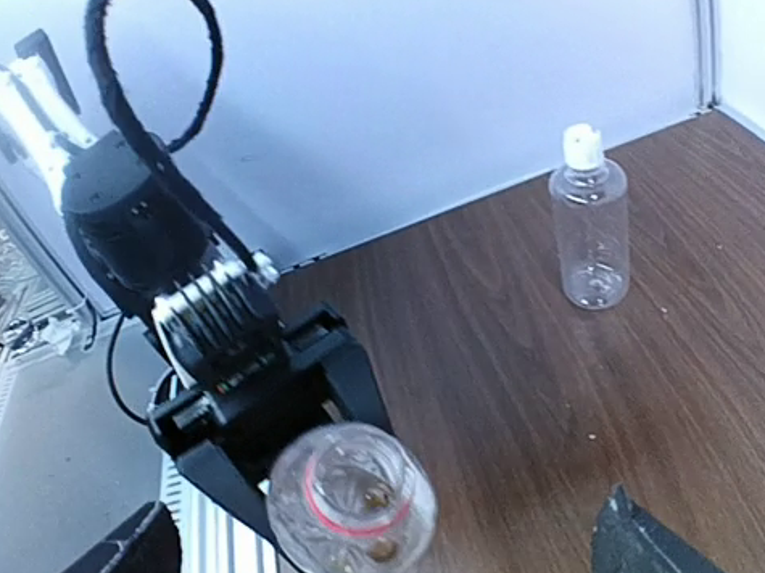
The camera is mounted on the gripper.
Which direction should the gripper move sideways to give the plain bottle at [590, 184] a wide berth? Answer: left
to line up with the white cap at [583, 140], should the gripper go left or right? Answer: right
